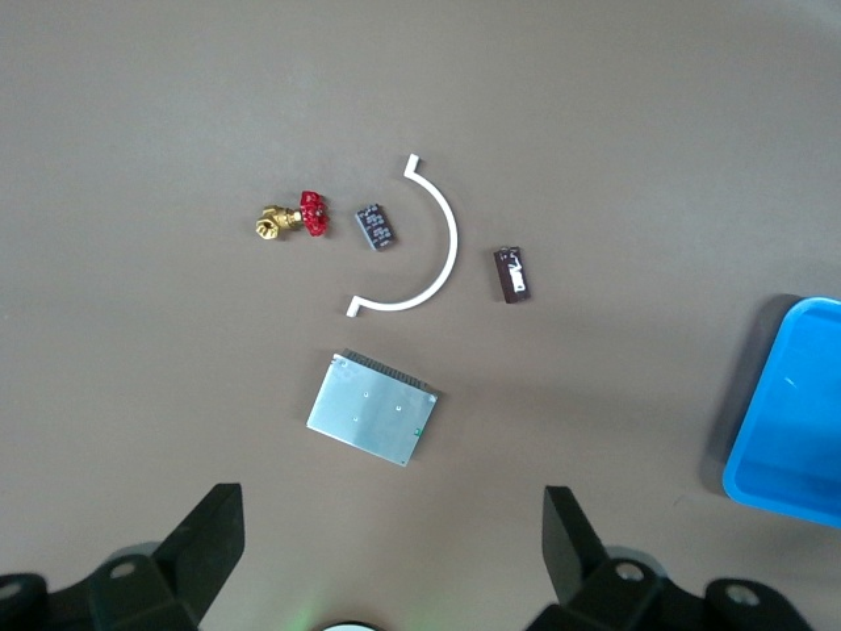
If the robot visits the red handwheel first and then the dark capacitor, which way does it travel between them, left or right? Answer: right
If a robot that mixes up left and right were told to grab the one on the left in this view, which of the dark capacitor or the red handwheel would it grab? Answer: the dark capacitor
